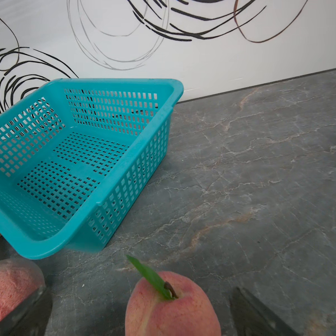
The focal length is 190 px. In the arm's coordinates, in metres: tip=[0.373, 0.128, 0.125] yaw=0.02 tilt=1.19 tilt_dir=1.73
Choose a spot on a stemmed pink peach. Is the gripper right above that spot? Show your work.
Stemmed pink peach: pixel (171, 305)
Spot straight below the gripper: (168, 295)
Gap right in the image ≈ 0.003 m
Gap up in the image ≈ -0.006 m
Image right, in the arm's axes = (cos(yaw), sin(yaw)) = (cos(0.02), sin(0.02)) = (1.000, 0.020)
Image up, in the arm's axes = (-sin(yaw), cos(yaw)) = (-0.020, 1.000)
Move = gap right × image right + gap up × image up = 0.003 × (1.000, 0.020) + (-0.006) × (-0.020, 1.000) = (0.003, -0.006) m
New position = tip + move = (0.373, 0.128) + (0.003, -0.006) = (0.376, 0.122) m
Length of the move = √(0.003² + (-0.006)²) = 0.007 m
Lined up (within 0.02 m)? 0.007 < 0.02, so yes
